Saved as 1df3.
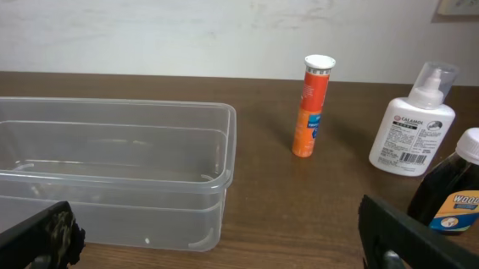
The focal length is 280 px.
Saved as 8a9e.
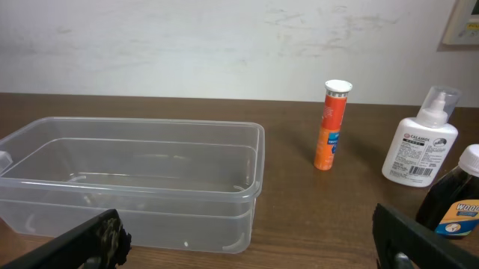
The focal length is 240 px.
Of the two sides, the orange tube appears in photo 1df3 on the right.
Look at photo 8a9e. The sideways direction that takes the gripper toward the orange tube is right.
